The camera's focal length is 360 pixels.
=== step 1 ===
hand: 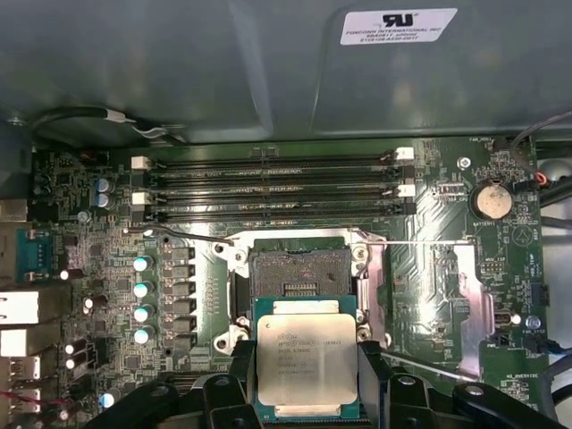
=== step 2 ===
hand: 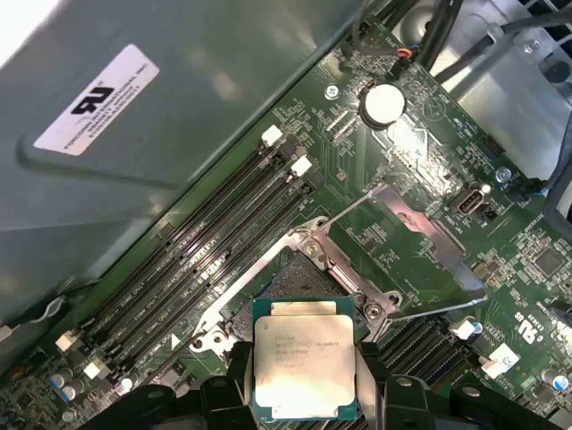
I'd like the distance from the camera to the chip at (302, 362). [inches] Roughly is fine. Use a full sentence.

Relative to the camera, the chip at (302, 362) sits at a depth of 6 in.

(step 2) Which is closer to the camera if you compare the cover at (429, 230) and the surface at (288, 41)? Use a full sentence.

Between the cover at (429, 230) and the surface at (288, 41), the lens is nearest to the surface at (288, 41).

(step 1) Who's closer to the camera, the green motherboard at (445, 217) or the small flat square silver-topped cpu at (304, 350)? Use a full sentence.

The nearer to the camera, of the green motherboard at (445, 217) and the small flat square silver-topped cpu at (304, 350), is the small flat square silver-topped cpu.

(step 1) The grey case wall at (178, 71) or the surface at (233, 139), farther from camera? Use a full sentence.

Measured from the camera, the farther of the grey case wall at (178, 71) and the surface at (233, 139) is the surface at (233, 139).

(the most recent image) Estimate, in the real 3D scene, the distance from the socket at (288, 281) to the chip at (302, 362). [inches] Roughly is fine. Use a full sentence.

The distance of the socket at (288, 281) from the chip at (302, 362) is about 2 in.

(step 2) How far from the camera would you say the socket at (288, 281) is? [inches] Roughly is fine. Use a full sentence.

From where the picture was taken, the socket at (288, 281) is about 7 in away.

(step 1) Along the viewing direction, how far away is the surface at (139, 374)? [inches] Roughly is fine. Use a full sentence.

The depth of the surface at (139, 374) is 8 in.

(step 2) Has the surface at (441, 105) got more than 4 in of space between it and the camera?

Yes

